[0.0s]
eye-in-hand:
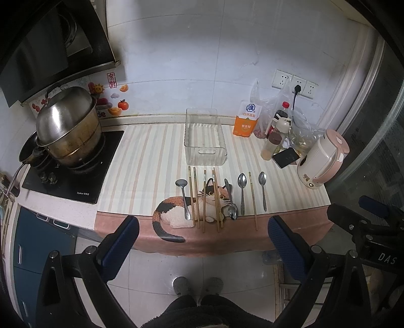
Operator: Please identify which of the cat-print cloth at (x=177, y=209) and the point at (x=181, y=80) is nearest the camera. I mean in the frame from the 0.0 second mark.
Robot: The cat-print cloth at (x=177, y=209)
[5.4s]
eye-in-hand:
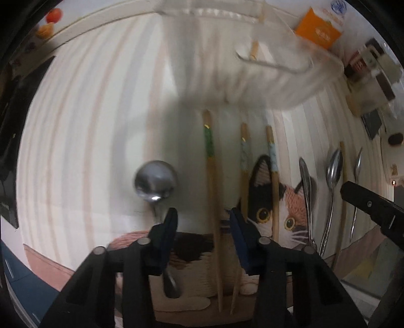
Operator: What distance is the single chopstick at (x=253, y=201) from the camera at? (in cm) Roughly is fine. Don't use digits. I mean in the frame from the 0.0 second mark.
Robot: Fifty-two centimetres
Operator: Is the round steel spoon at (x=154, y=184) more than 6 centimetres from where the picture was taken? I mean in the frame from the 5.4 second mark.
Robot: Yes
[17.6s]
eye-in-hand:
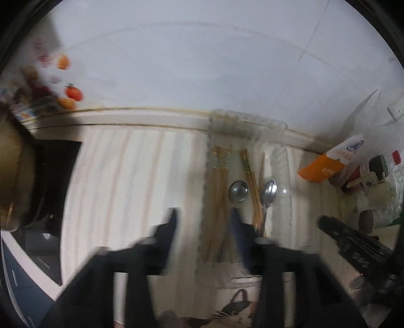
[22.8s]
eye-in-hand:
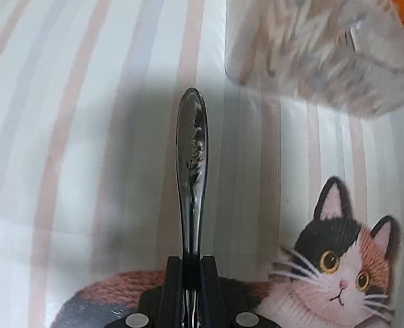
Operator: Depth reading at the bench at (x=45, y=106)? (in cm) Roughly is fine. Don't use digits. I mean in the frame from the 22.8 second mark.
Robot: Seventeen centimetres
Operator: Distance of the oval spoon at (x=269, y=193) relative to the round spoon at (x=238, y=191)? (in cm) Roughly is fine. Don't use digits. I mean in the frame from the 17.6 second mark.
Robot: Six centimetres
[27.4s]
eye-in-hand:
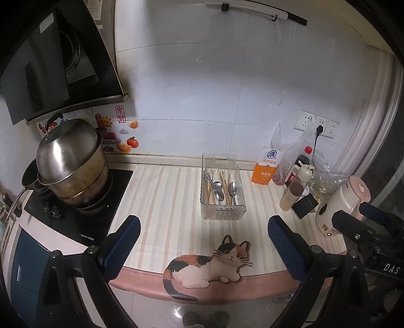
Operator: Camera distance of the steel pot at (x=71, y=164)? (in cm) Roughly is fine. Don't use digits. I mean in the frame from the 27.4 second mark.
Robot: Thirty-four centimetres
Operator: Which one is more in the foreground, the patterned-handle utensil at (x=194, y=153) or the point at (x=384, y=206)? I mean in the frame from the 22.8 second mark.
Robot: The patterned-handle utensil at (x=194, y=153)
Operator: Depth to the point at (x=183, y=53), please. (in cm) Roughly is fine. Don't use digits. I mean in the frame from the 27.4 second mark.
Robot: Thirty-eight centimetres
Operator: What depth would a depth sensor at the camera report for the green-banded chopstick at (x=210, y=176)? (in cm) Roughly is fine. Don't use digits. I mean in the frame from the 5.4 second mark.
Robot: Fifteen centimetres
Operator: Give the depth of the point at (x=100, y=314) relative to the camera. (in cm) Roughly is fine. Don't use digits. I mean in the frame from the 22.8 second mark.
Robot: Fourteen centimetres
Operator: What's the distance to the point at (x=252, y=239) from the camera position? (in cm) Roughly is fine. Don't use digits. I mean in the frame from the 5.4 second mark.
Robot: Eight centimetres
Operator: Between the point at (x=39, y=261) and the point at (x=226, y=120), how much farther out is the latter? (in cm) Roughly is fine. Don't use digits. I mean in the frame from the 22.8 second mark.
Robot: Five centimetres
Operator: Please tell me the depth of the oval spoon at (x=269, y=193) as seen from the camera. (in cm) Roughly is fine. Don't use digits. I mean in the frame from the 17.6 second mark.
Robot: Twenty-eight centimetres
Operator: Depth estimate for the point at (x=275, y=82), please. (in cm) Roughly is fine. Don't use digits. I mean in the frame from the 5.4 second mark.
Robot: Eleven centimetres
